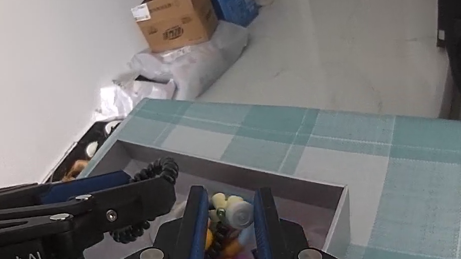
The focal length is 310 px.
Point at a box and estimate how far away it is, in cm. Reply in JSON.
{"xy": [175, 17], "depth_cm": 108.5}
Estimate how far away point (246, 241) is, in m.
0.18
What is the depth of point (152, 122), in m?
0.34
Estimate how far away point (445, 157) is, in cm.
18.9
